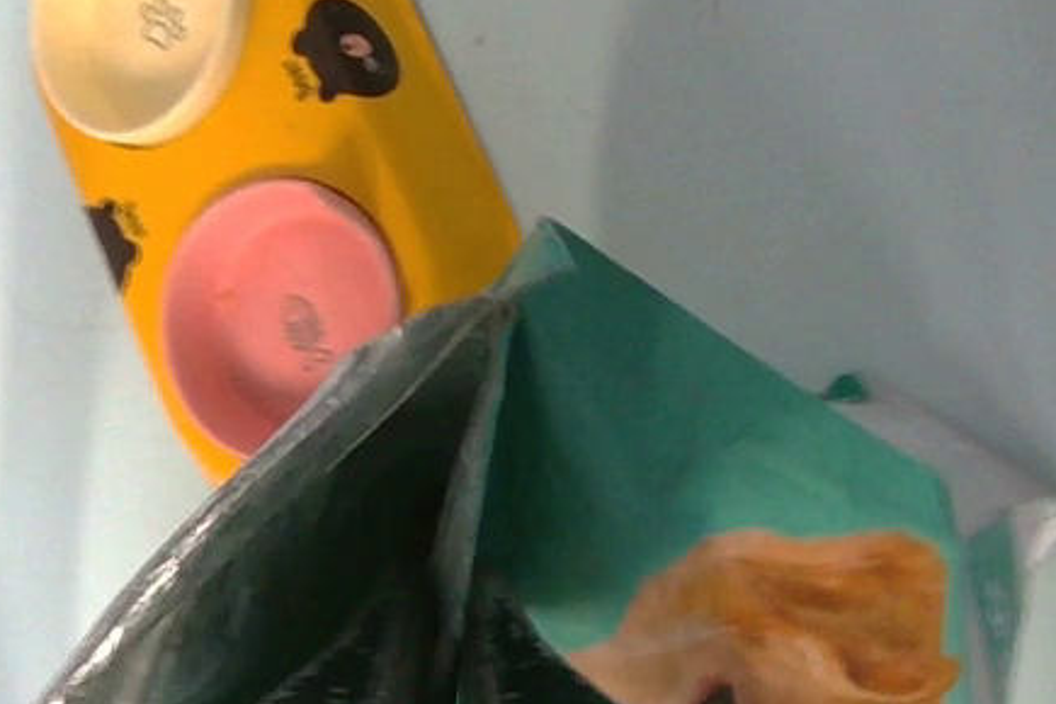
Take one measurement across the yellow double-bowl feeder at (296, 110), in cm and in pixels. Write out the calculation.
Actual span ≈ 19.0 cm
Edge pixels: (87, 210), (433, 46)
Apparent span = √((433 - 87)² + (210 - 46)²) = 383 px
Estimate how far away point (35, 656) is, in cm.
61.5
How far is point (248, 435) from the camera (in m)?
0.49
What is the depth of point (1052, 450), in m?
0.38
